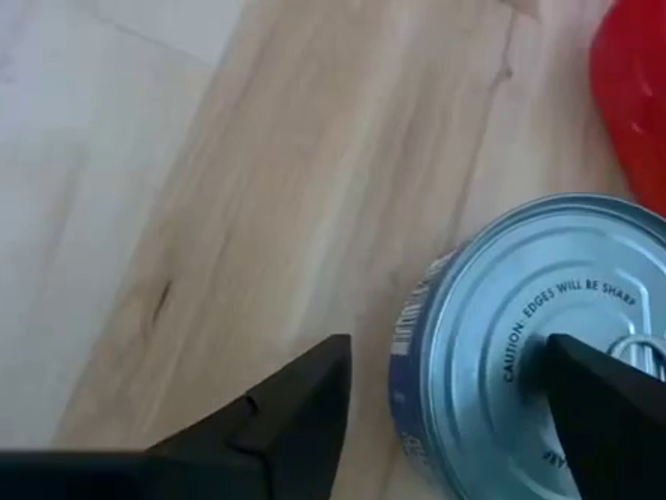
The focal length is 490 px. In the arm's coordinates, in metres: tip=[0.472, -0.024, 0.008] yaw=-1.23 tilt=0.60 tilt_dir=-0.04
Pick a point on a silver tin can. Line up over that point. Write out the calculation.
Silver tin can: at (522, 301)
Going straight down, the gripper lands at: (449, 356)
Error right in the image ≈ 0.014 m
Error up in the image ≈ 0.012 m
Image right, in the arm's axes = (cos(yaw), sin(yaw)) = (cos(-1.23), sin(-1.23)) = (0.334, -0.942)
Image up, in the arm's axes = (-sin(yaw), cos(yaw)) = (0.942, 0.334)
Move = error right · image right + error up · image up = 0.014 · (0.334, -0.942) + 0.012 · (0.942, 0.334) = (0.016, -0.009) m
Target = tip + move = (0.472, -0.024) + (0.016, -0.009) = (0.488, -0.033) m
Length of the move = √(0.016² + (-0.009)²) = 0.018 m
Lined up already (within 0.02 m)? 0.018 < 0.02, so yes
